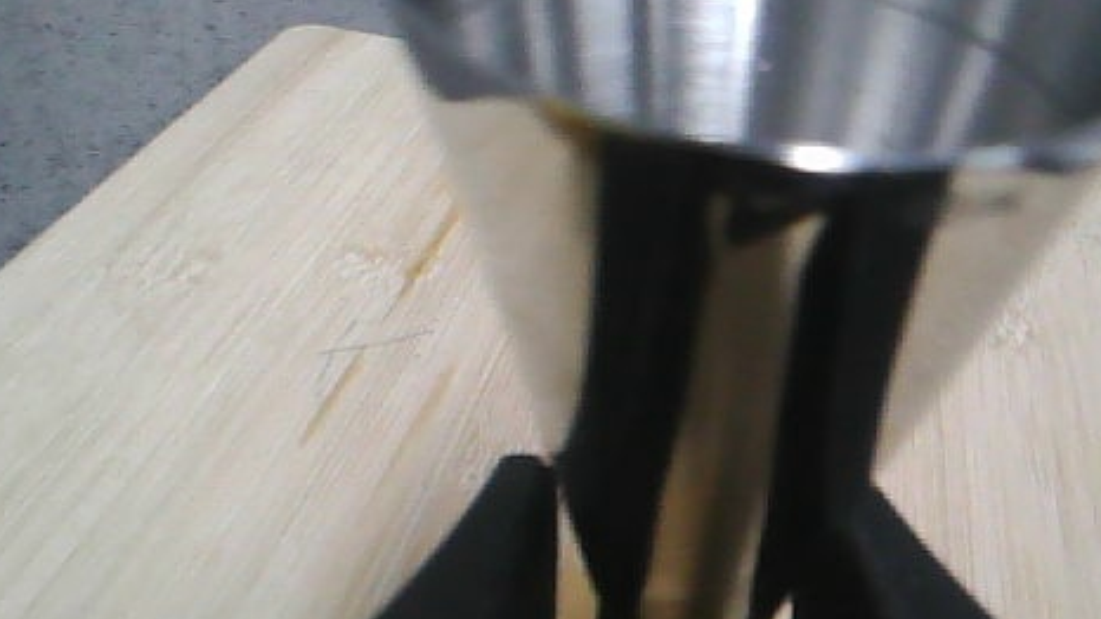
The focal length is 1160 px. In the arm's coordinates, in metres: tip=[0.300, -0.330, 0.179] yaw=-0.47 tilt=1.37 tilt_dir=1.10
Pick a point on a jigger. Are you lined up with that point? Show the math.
Jigger: pixel (769, 95)
Spot straight below the gripper: (682, 543)
Gap right in the picture ≈ 0.004 m
Gap up in the picture ≈ 0.009 m
Picture right, in the arm's axes = (cos(yaw), sin(yaw)) = (cos(-0.47), sin(-0.47)) = (0.892, -0.453)
Picture up, in the arm's axes = (-sin(yaw), cos(yaw)) = (0.453, 0.892)
Move = gap right × picture right + gap up × picture up = 0.004 × (0.892, -0.453) + 0.009 × (0.453, 0.892) = (0.008, 0.006) m
New position = tip + move = (0.300, -0.330) + (0.008, 0.006) = (0.308, -0.324) m
Distance to move = √(0.008² + 0.006²) = 0.010 m
Lined up (within 0.02 m)? 0.010 < 0.02, so yes
